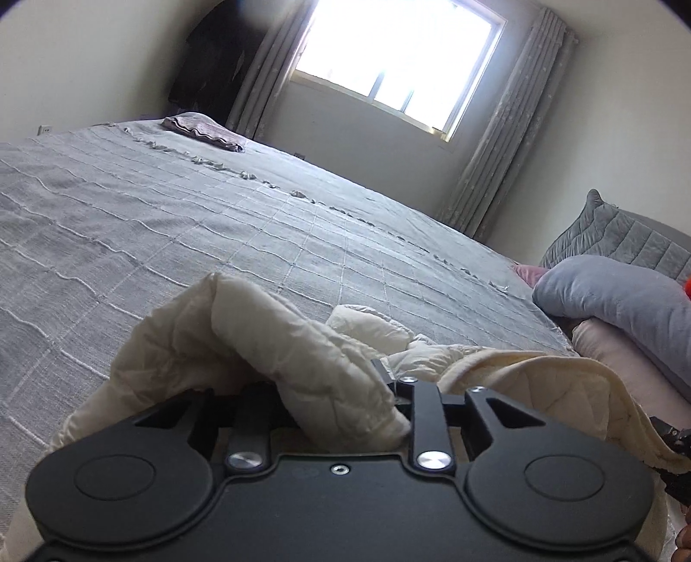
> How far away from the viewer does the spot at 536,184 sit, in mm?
Approximately 2016 mm.
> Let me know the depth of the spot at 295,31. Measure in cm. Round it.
Approximately 167 cm.
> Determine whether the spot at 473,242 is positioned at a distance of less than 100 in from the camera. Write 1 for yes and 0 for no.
1
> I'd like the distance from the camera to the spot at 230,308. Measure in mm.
Approximately 85 mm.
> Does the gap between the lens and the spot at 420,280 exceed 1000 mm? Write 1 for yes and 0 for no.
0
